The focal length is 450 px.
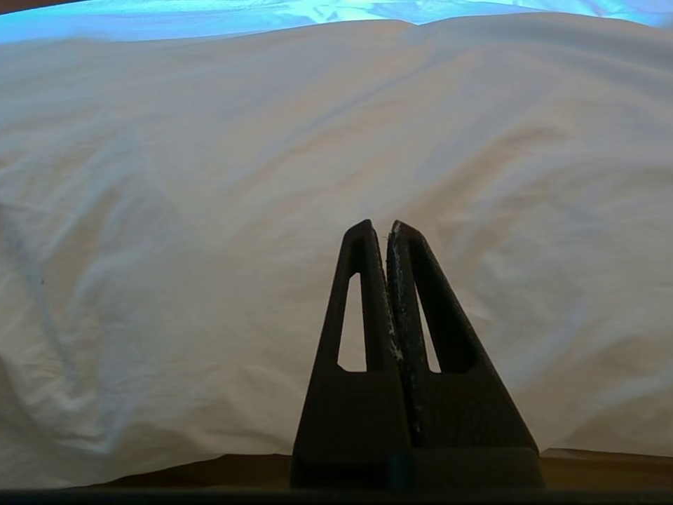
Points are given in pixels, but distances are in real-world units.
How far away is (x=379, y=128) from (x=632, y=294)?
8.34 inches

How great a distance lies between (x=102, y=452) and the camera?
0.37 meters

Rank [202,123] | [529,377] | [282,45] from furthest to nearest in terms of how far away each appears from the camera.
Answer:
[282,45] → [202,123] → [529,377]

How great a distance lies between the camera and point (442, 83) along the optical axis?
15.23 inches

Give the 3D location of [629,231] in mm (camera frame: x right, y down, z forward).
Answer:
(190, -13, 286)

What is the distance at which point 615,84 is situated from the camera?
35.5 cm

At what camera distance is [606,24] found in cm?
40.8

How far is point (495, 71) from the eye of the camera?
39.1 cm

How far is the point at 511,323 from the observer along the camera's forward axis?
303 millimetres

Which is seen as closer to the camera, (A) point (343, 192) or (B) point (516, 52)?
(A) point (343, 192)

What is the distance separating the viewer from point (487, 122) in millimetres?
351

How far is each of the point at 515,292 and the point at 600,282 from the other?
52mm

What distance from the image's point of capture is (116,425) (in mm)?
358

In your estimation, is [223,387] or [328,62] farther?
[328,62]

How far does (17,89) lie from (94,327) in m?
0.24

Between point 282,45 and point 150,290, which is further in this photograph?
point 282,45

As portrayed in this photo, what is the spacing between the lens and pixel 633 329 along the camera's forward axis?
0.28 meters

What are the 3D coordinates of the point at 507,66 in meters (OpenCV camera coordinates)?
(0.151, -0.163, 0.394)

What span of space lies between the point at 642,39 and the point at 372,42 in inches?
9.54

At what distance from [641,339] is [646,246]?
58 mm

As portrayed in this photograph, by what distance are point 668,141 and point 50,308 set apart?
1.555ft

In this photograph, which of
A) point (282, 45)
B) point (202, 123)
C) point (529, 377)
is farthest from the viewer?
point (282, 45)

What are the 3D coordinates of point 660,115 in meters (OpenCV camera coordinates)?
(0.239, -0.101, 0.325)
